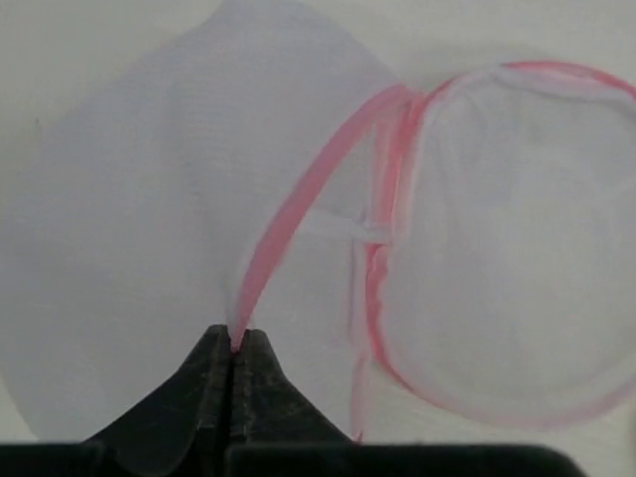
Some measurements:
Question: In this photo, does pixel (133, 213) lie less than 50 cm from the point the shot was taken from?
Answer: yes

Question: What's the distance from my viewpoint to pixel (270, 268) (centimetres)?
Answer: 26.5 cm or so.

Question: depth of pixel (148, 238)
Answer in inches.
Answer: Somewhere near 10.2 in.

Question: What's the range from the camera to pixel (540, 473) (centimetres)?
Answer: Around 3.3 cm.

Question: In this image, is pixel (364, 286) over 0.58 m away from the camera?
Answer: no

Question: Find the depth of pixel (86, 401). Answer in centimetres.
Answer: Around 26.2 cm.

